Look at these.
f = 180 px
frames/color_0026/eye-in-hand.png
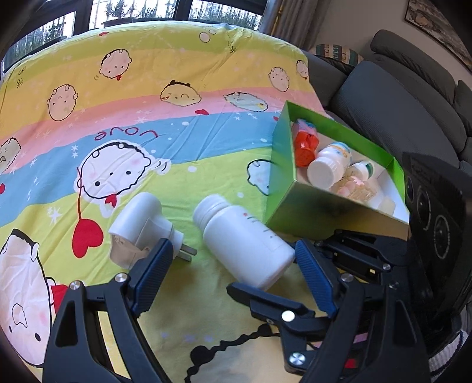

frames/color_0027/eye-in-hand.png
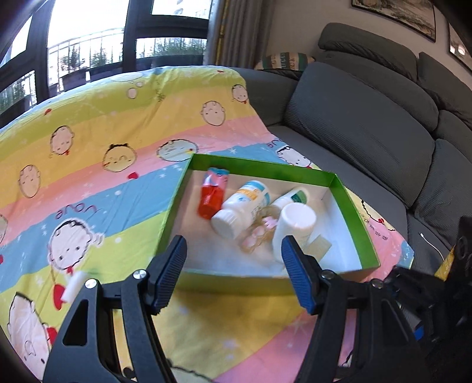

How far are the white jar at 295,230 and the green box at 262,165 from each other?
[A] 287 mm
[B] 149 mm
B

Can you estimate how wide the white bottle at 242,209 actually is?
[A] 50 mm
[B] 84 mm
A

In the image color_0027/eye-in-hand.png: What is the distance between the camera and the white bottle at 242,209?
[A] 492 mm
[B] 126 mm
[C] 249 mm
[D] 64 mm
C

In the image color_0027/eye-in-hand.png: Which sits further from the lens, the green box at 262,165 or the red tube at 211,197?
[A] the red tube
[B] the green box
B

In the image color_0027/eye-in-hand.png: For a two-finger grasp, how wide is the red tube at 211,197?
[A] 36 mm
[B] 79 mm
A

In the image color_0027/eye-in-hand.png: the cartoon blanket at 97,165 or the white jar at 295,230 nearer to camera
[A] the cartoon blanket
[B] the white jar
B

